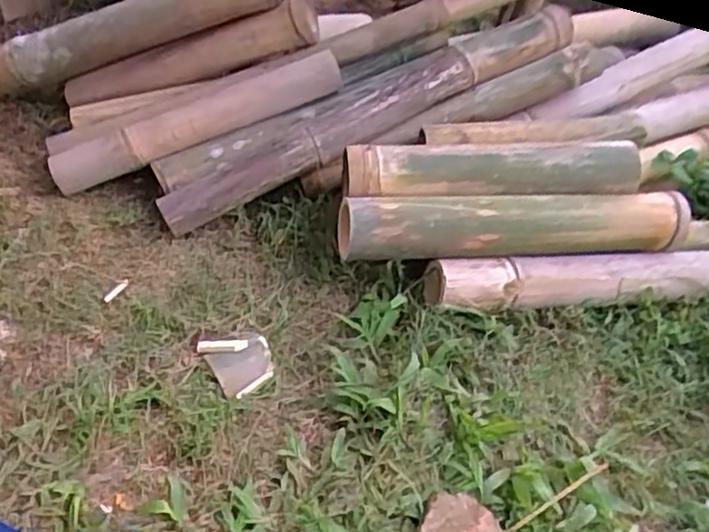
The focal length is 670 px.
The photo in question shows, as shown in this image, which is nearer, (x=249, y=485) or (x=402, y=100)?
(x=249, y=485)

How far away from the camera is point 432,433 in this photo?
2.241 ft

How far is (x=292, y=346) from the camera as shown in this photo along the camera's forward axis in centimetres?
76.0

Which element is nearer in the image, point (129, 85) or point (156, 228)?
point (156, 228)

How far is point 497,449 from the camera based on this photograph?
68.9 centimetres

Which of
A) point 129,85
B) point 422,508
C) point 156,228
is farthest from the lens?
point 129,85

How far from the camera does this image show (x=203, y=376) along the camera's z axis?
2.307ft

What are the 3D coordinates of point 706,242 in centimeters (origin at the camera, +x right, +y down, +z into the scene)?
(47.1, -3.2, 92.4)

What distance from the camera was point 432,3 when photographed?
0.934 m

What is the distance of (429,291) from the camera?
82.1 centimetres

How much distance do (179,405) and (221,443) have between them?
6.0 centimetres

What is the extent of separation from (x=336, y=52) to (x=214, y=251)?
32.3 cm

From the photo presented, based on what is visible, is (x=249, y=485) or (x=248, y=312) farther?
(x=248, y=312)

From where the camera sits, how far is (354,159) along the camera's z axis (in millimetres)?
789

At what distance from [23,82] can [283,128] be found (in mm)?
405

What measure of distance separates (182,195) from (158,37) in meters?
0.222

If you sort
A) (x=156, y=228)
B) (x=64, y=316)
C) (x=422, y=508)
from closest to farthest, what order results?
(x=422, y=508) < (x=64, y=316) < (x=156, y=228)

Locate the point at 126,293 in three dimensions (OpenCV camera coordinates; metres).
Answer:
(-0.267, 0.032, 0.771)

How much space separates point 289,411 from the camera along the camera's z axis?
0.705 m

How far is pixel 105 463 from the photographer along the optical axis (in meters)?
0.619

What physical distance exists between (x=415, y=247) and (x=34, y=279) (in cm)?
44.6

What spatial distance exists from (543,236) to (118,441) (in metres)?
0.525

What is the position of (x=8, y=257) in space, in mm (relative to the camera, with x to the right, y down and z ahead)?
(-412, -10, 776)
